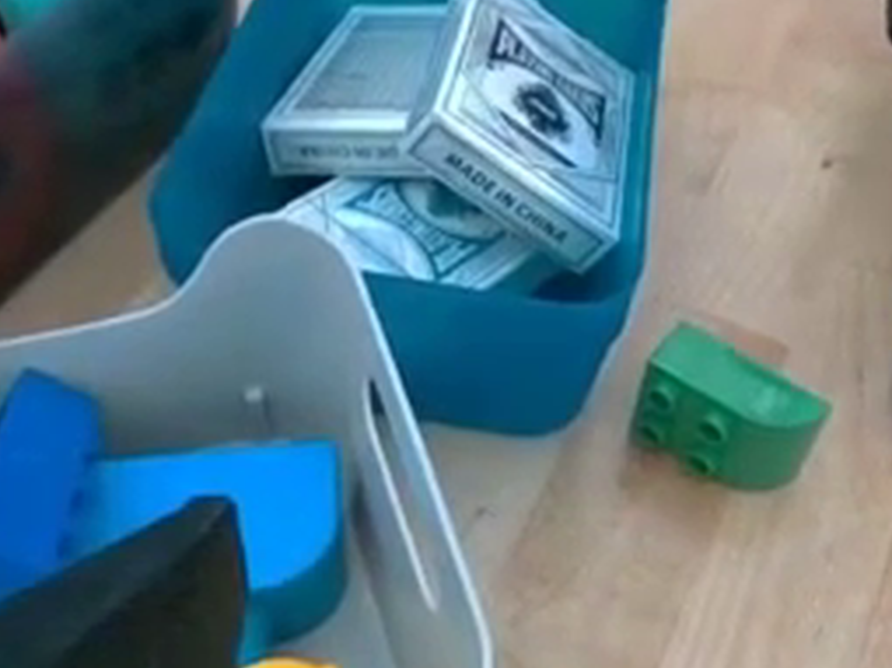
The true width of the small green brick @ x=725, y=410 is 4.8 cm.
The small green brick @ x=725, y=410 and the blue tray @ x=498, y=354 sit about 6.3 cm from each other.
